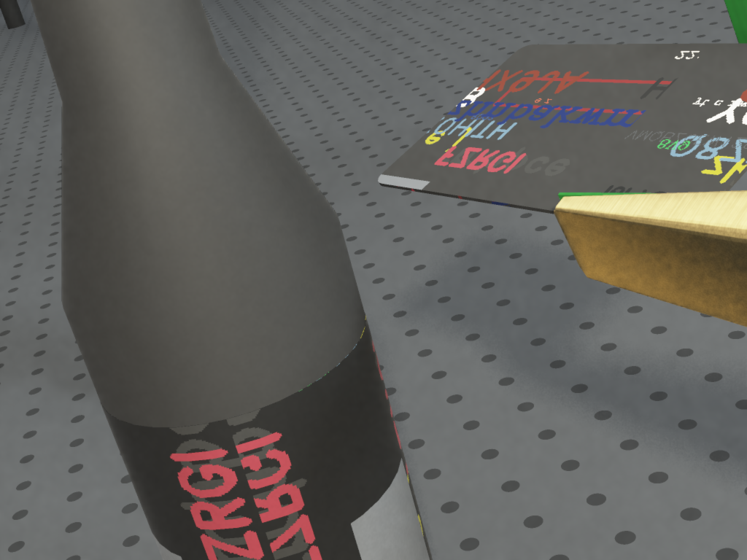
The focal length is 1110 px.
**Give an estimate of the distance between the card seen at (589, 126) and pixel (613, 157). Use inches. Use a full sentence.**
distance from the card seen at (589, 126) to pixel (613, 157) is roughly 0.6 in

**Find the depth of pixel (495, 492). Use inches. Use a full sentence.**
Pixel (495, 492) has a depth from the camera of 14.4 in.

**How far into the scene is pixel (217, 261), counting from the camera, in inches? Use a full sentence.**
In camera coordinates, pixel (217, 261) has a depth of 8.1 in.

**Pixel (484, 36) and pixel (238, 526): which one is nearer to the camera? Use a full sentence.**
The nearer to the camera, of pixel (484, 36) and pixel (238, 526), is pixel (238, 526).

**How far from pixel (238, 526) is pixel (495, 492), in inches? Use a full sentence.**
The 3D distance between pixel (495, 492) and pixel (238, 526) comes to 6.2 in.

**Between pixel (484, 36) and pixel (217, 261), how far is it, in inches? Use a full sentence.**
The distance from pixel (217, 261) to pixel (484, 36) is 30.5 in.

